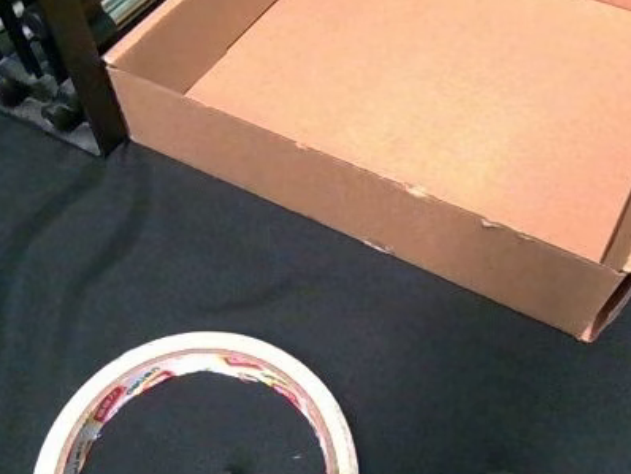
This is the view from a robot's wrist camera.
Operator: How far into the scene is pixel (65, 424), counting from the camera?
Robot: Around 7.2 inches.
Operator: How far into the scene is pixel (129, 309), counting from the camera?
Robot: Around 8.6 inches.
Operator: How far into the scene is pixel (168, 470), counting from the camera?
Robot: Around 7.2 inches.
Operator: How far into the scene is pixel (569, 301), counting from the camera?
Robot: Around 7.7 inches.
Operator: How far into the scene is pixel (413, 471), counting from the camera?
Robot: Around 7.0 inches.
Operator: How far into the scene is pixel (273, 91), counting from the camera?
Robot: Around 11.2 inches.
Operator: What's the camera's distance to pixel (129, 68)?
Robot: Around 9.7 inches.
